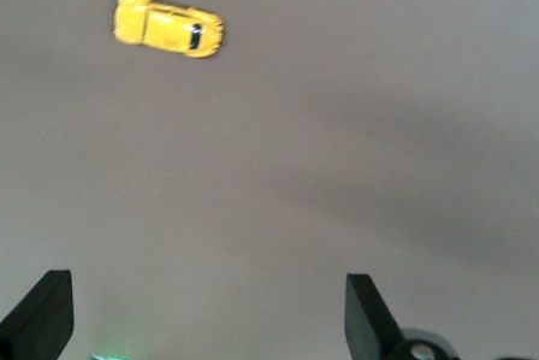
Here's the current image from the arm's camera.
Query: I'm teleoperating. How do I nudge the gripper in its own frame to get to the yellow beetle car at (167, 25)?
A. right by 5.7 centimeters, then up by 11.0 centimeters, then forward by 28.7 centimeters
B. left by 5.7 centimeters, then down by 11.0 centimeters, then forward by 28.7 centimeters
C. right by 5.7 centimeters, then down by 11.0 centimeters, then forward by 28.7 centimeters
D. left by 5.7 centimeters, then up by 11.0 centimeters, then forward by 28.7 centimeters
Result: D. left by 5.7 centimeters, then up by 11.0 centimeters, then forward by 28.7 centimeters
